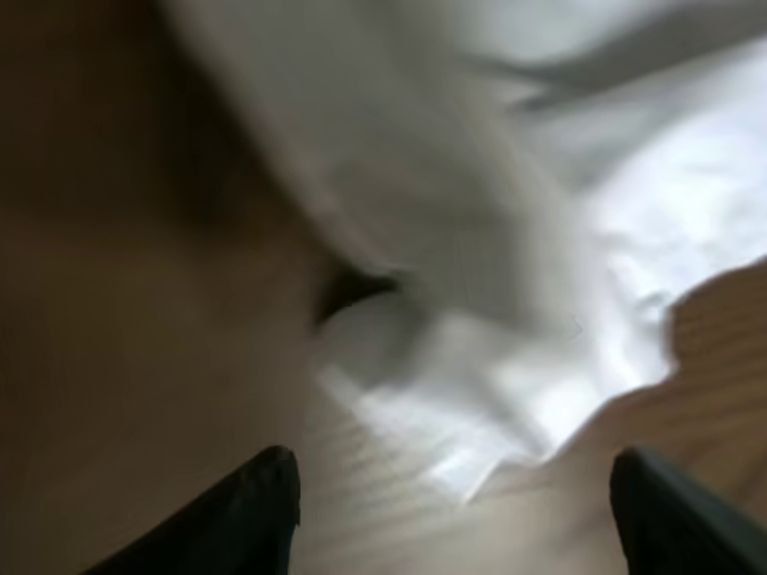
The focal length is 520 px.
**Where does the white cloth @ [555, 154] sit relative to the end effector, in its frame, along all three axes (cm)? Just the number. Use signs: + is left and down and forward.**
-3.0, -3.9, 8.8

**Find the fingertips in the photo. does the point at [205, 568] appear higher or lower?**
lower

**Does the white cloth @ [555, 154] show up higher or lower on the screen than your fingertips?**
higher

